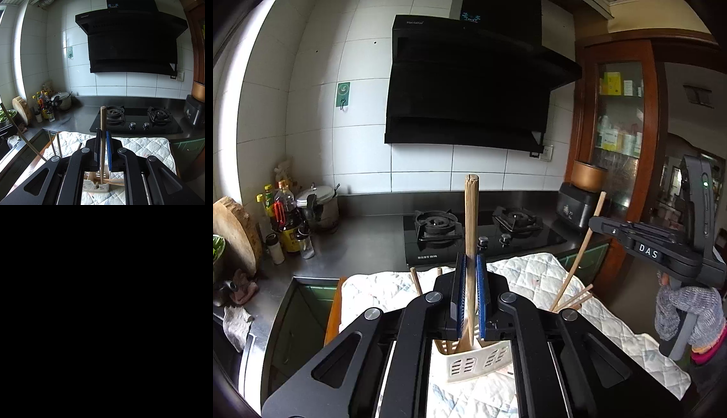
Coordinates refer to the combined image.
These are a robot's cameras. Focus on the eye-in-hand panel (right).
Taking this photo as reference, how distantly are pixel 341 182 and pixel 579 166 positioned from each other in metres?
1.298

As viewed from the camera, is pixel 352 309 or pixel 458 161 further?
pixel 458 161

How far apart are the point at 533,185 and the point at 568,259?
0.602 m

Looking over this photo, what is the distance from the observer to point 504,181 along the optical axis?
1.216 meters

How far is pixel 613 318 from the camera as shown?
1.343ft

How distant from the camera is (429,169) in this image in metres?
1.037

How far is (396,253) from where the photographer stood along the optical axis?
0.704m

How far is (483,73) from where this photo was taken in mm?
829

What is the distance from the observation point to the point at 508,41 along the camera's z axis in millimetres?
579

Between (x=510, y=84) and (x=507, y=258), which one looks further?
(x=510, y=84)

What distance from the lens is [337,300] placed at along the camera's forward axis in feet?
1.365

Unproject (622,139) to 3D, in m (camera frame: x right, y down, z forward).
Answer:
(0.945, -0.431, 0.927)

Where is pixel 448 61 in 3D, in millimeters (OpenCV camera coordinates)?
(-113, -689, 738)

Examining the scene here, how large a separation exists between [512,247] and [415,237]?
0.422 m

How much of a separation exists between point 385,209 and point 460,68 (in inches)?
32.58

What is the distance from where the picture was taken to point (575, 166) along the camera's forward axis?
100.4 centimetres

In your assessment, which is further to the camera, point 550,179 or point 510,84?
point 550,179
